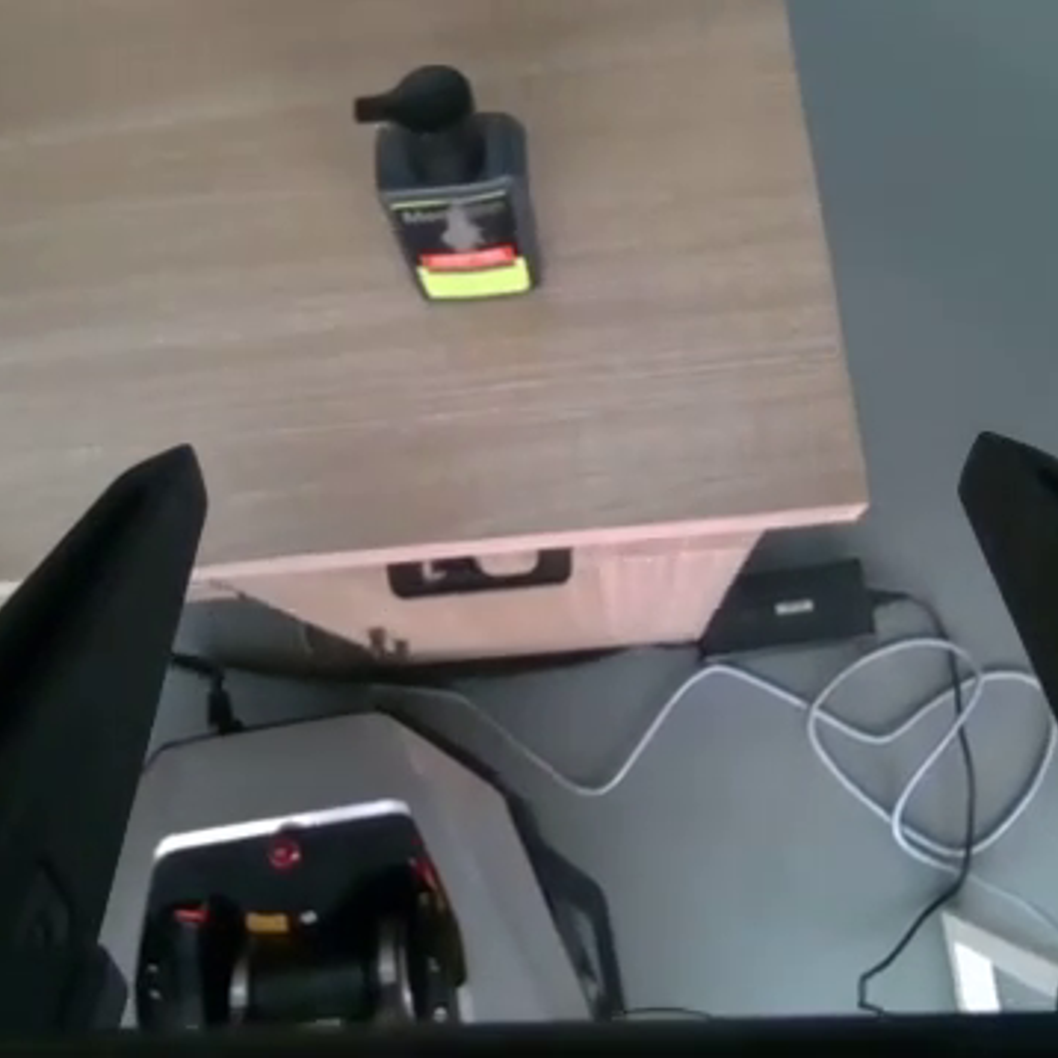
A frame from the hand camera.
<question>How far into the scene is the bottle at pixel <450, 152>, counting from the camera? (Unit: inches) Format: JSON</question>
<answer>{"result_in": 15.0}</answer>
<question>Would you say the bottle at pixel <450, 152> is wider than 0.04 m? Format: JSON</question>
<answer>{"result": true}</answer>
